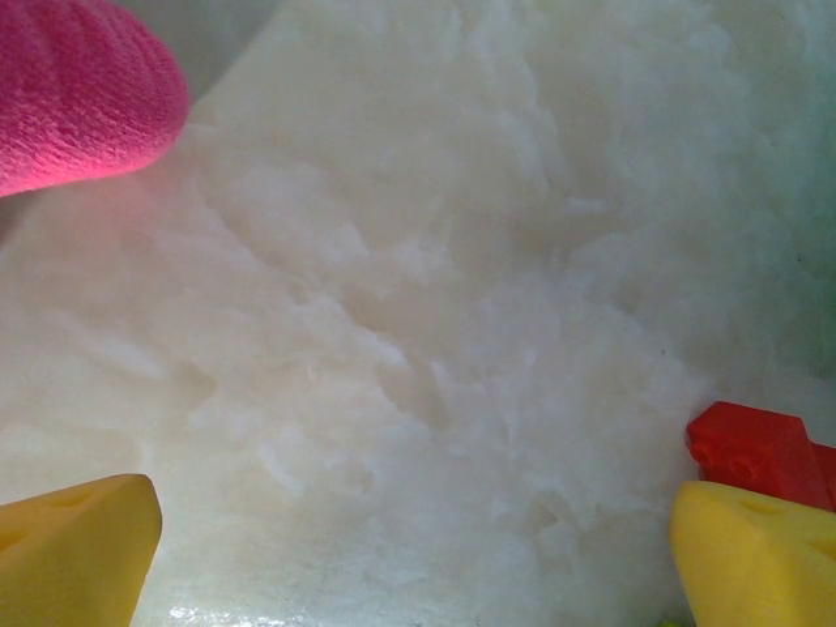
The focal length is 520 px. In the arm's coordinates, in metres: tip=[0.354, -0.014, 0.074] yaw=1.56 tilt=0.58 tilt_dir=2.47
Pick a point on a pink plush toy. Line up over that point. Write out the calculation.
Pink plush toy: at (79, 92)
Where the gripper would land: (335, 433)
Offset right in the picture ≈ -0.056 m
Offset up in the picture ≈ 0.071 m
Picture right, in the arm's axes = (cos(yaw), sin(yaw)) = (cos(1.56), sin(1.56)) = (0.011, 1.000)
Picture up, in the arm's axes = (-sin(yaw), cos(yaw)) = (-1.000, 0.011)
Move = offset right × picture right + offset up × picture up = -0.056 × (0.011, 1.000) + 0.071 × (-1.000, 0.011) = (-0.072, -0.055) m
New position = tip + move = (0.354, -0.014) + (-0.072, -0.055) = (0.282, -0.069) m
Distance to move = √((-0.072)² + (-0.055)²) = 0.091 m
Lined up before moving (within 0.02 m)? 0.091 ≥ 0.02, so no
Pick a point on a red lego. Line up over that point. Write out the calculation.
Red lego: at (764, 451)
Where the gripper would land: (335, 433)
Offset right in the picture ≈ 0.136 m
Offset up in the picture ≈ -0.011 m
Picture right, in the arm's axes = (cos(yaw), sin(yaw)) = (cos(1.56), sin(1.56)) = (0.011, 1.000)
Picture up, in the arm's axes = (-sin(yaw), cos(yaw)) = (-1.000, 0.011)
Move = offset right × picture right + offset up × picture up = 0.136 × (0.011, 1.000) + (-0.011) × (-1.000, 0.011) = (0.012, 0.136) m
New position = tip + move = (0.354, -0.014) + (0.012, 0.136) = (0.366, 0.122) m
Distance to move = √(0.012² + 0.136²) = 0.137 m
Lined up before moving (within 0.02 m)? 0.137 ≥ 0.02, so no
